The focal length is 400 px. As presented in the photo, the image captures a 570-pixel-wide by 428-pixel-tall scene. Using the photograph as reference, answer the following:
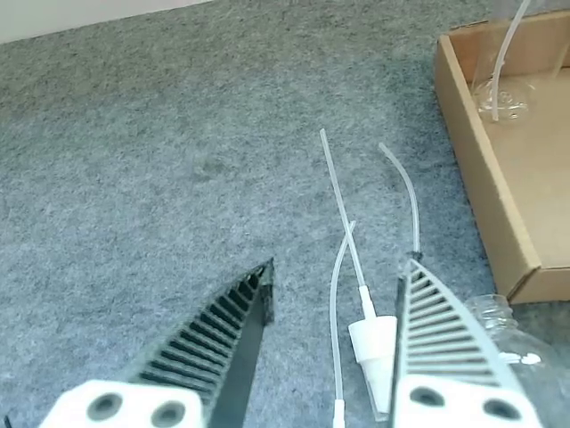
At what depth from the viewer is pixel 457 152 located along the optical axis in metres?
0.23

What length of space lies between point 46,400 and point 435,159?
0.25 meters

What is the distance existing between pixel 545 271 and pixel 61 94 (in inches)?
13.97

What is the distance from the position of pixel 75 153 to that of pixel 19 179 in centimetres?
4.3

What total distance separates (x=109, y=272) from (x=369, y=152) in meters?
0.17

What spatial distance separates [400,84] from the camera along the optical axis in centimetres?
27.4

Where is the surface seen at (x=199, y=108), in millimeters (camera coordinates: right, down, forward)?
(-63, -77, 297)

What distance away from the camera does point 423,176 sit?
235mm

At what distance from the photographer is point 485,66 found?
24.4cm

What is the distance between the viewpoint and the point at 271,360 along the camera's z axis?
0.20 m

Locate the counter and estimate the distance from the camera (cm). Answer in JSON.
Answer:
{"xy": [134, 134], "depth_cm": 29.4}

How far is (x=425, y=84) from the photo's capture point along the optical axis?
0.887 ft

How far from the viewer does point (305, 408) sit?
0.601 feet

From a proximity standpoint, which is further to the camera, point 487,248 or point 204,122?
point 204,122

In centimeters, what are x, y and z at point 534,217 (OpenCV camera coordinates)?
(13.0, 0.2, 21.0)

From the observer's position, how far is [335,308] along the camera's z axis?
204mm

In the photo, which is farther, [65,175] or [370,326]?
[65,175]
